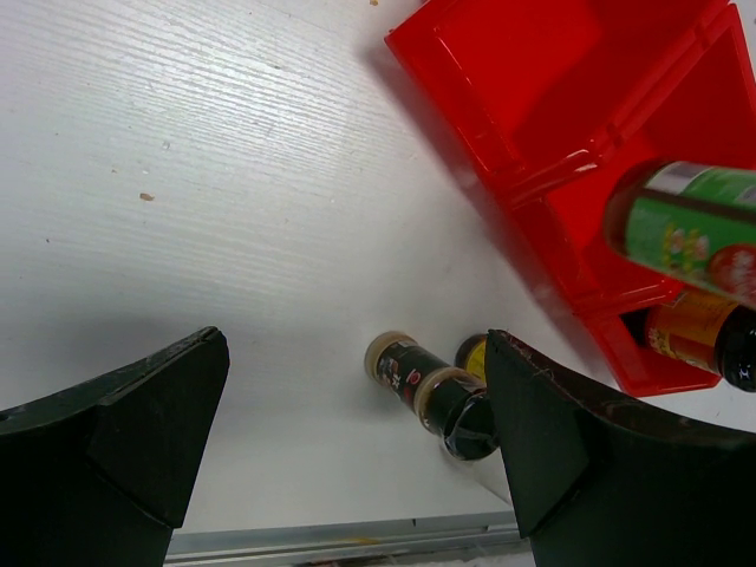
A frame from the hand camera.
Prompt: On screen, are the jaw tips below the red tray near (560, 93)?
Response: Yes.

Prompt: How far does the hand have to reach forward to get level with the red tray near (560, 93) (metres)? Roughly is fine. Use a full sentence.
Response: Projected onto the approach axis, the distance from the fingertips to the red tray near (560, 93) comes to 0.23 metres.

